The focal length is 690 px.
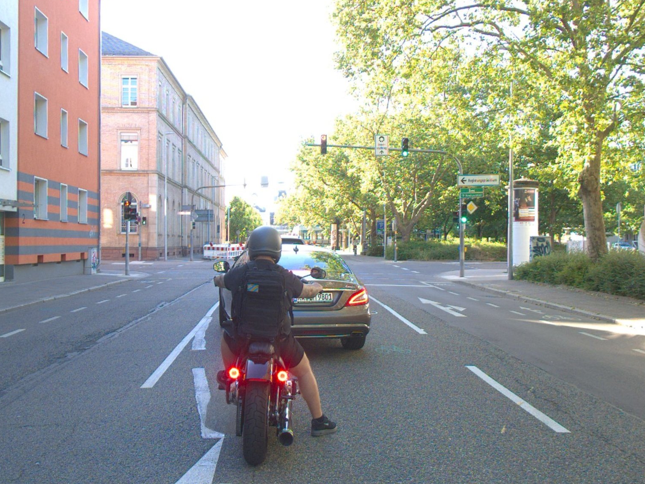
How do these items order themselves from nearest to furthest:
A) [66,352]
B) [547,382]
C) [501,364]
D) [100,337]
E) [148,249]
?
[547,382], [501,364], [66,352], [100,337], [148,249]

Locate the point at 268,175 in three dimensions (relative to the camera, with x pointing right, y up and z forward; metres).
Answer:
(-4.05, 4.80, 51.84)

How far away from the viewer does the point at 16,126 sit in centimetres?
2133

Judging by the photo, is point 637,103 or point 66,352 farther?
point 637,103

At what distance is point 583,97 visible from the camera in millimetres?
21343

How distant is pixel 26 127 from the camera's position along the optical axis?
22023 mm

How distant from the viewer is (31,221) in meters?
22.5

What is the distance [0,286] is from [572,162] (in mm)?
18024

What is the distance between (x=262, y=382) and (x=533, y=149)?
52.2 m

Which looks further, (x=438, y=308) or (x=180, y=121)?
(x=180, y=121)

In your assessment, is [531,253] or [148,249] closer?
[531,253]

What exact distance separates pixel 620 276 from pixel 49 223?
1859cm

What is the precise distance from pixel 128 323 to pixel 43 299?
5.75 metres

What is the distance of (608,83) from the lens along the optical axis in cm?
2194

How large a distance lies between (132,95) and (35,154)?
33.1m

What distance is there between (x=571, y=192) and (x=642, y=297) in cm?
999

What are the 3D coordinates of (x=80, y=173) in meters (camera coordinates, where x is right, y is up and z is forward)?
(-9.98, 2.69, 27.91)

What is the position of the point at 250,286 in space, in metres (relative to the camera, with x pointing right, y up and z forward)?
(-0.52, -0.31, 4.93)

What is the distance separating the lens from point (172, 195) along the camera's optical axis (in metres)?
54.7

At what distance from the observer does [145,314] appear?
14555mm

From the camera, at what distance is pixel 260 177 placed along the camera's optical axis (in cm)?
5159

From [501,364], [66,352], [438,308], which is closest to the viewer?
[501,364]

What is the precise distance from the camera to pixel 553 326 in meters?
13.1
